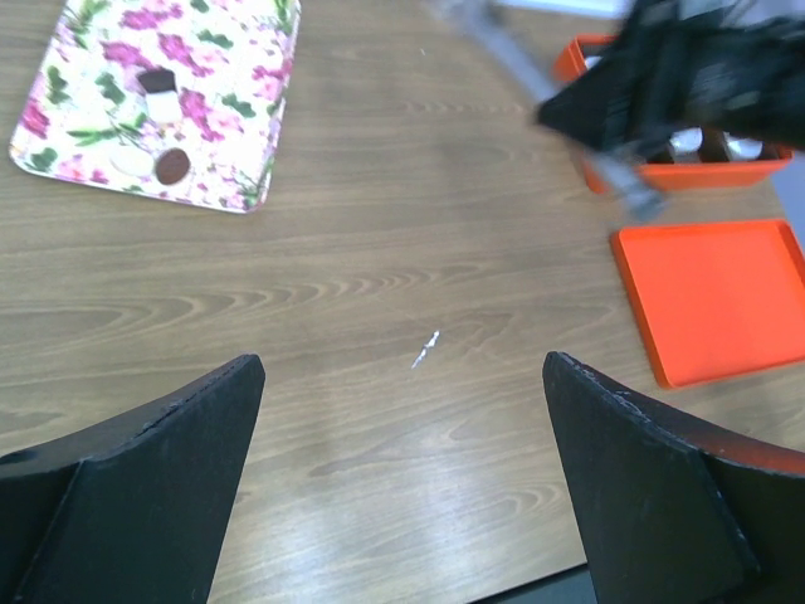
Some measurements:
[request] Looking at the picture, what's the actual width of the brown chocolate @ [174, 162], in cm?
[reply] 3.4 cm.
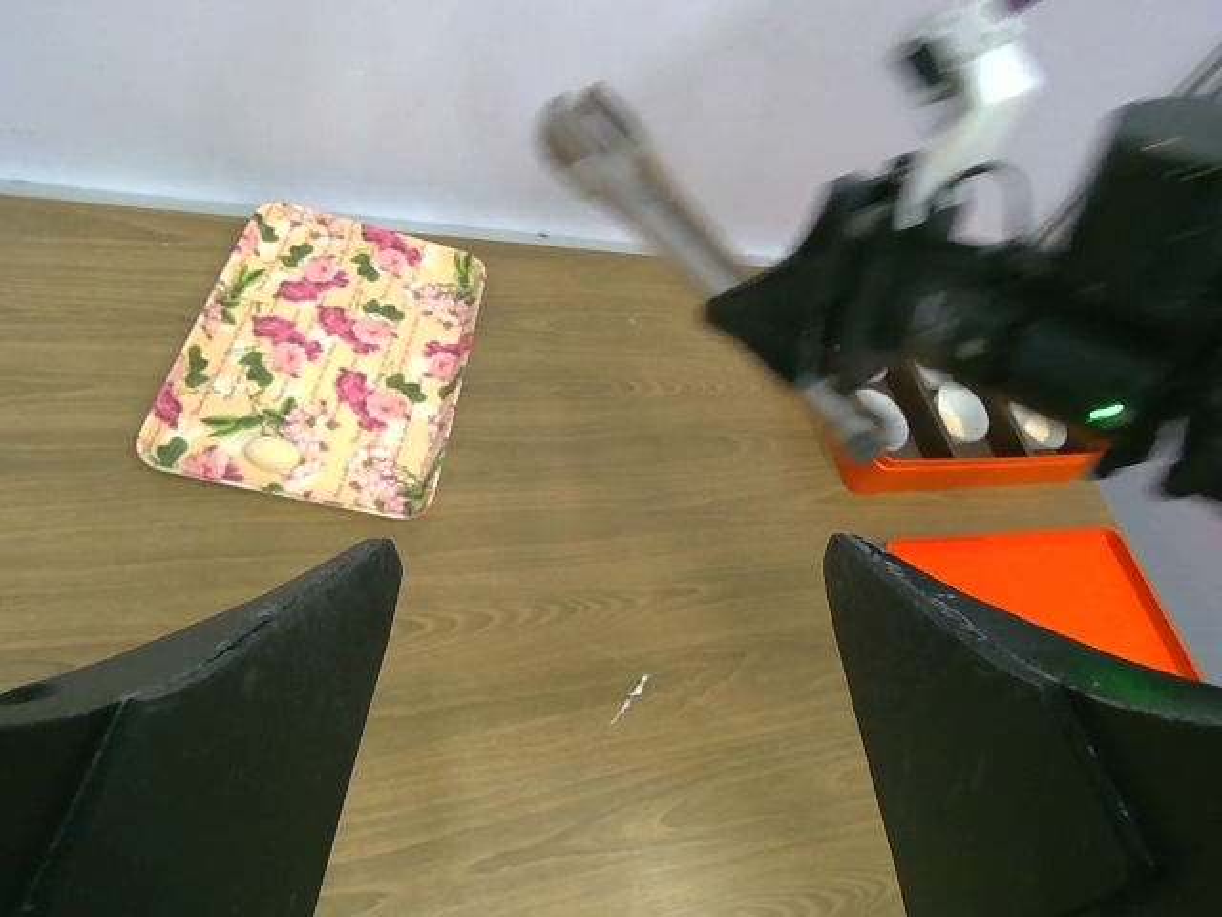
[request] Looking at the picture, what's the actual width of the flowered tray, in cm?
[reply] 21.3 cm.
